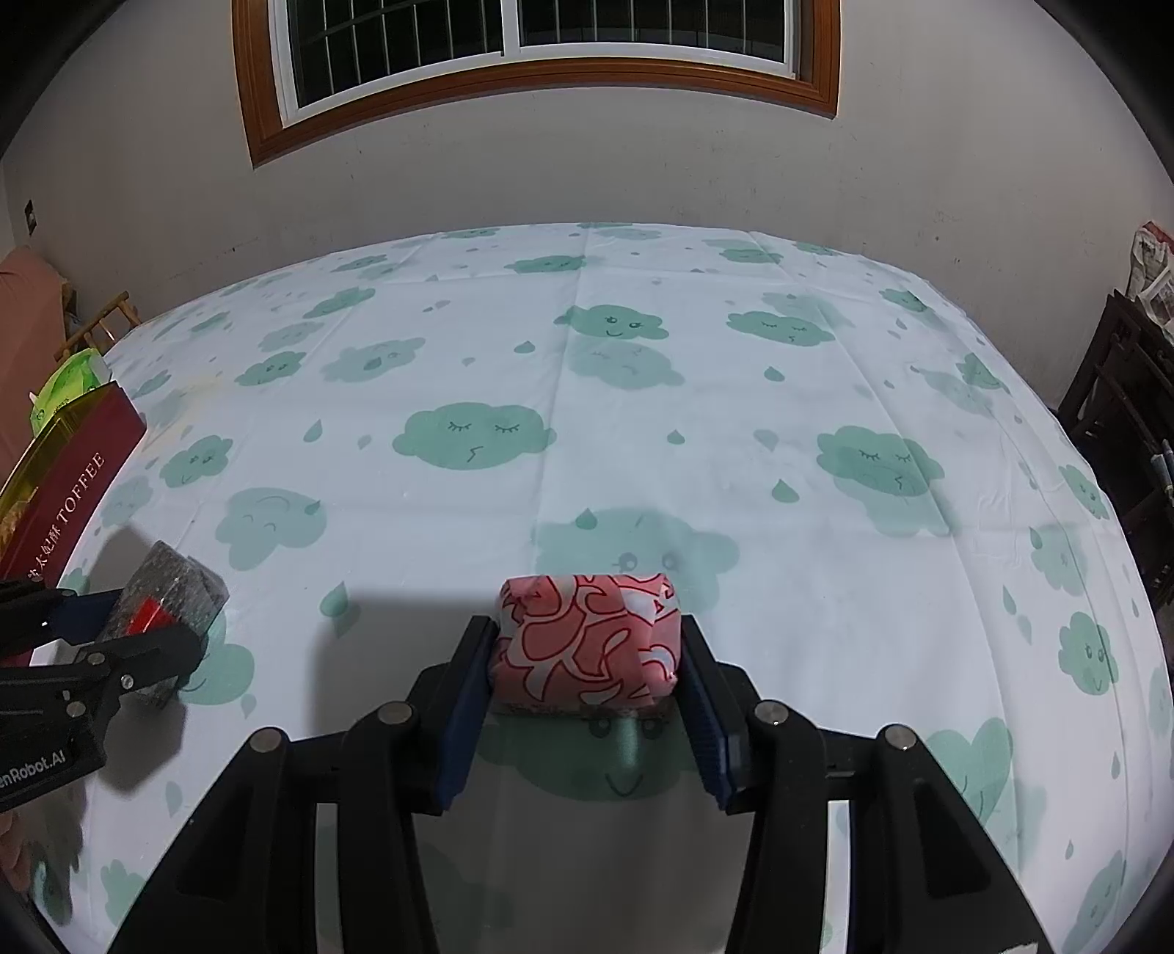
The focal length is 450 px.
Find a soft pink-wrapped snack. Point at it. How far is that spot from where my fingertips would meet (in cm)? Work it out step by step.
Where the fingertips would meet: pixel (582, 631), depth: about 12.9 cm
Soft pink-wrapped snack: pixel (580, 643), depth: about 10.0 cm
Ahead = object depth - fingertip depth = 10.0 - 12.9 = -2.9 cm
Right of the fingertips: about -0.1 cm
Down from the fingertips: about -0.5 cm
Total distance = sqrt(ahead^2 + right^2 + down^2) = sqrt((-2.9)^2 + (-0.1)^2 + (-0.5)^2) = 2.9 cm
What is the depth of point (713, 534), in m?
0.150
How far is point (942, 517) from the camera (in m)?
0.149
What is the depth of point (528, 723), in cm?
11.2
